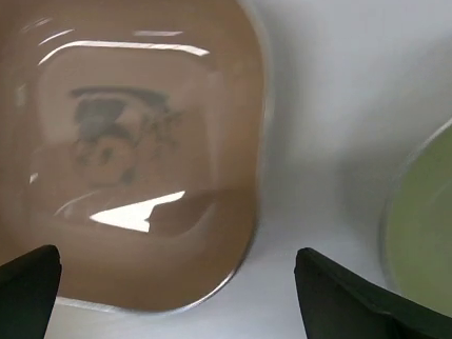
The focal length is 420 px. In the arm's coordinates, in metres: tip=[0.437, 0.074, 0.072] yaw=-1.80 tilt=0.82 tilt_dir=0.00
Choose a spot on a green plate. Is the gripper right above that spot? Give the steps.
Green plate: pixel (450, 238)
Going straight down, the gripper lands at: (205, 235)
Gap right in the image ≈ 0.106 m
Gap up in the image ≈ 0.002 m
Image right, in the arm's axes = (cos(yaw), sin(yaw)) = (cos(-1.80), sin(-1.80)) = (-0.227, -0.974)
Image up, in the arm's axes = (-sin(yaw), cos(yaw)) = (0.974, -0.227)
Move = gap right * image right + gap up * image up = 0.106 * (-0.227, -0.974) + 0.002 * (0.974, -0.227) = (-0.022, -0.104) m
Goal = tip + move = (0.437, 0.074) + (-0.022, -0.104) = (0.415, -0.030) m
Length of the move = sqrt((-0.022)^2 + (-0.104)^2) = 0.106 m
Lined up (within 0.02 m)? 0.106 >= 0.02, so no
